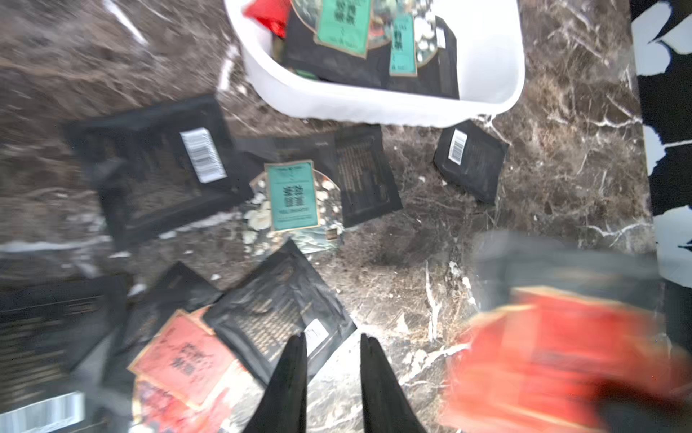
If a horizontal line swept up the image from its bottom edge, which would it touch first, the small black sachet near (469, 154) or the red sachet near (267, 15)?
the small black sachet
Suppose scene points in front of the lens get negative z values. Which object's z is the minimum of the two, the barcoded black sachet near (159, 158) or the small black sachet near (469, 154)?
the small black sachet
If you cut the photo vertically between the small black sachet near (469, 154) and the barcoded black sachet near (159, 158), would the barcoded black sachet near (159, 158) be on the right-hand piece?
no
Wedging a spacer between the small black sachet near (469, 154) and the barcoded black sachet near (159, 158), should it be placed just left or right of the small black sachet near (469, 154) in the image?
left
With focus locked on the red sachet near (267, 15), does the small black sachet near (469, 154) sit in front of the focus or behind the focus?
behind the focus
